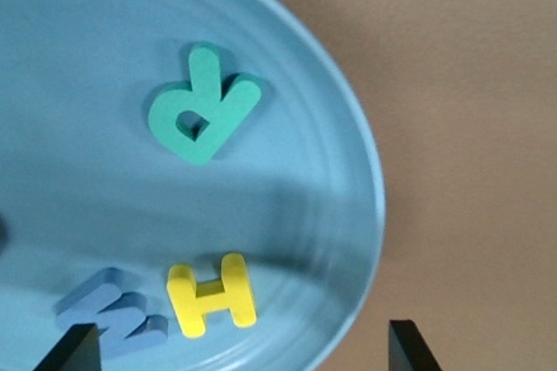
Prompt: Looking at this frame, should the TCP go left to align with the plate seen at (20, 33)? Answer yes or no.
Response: Yes

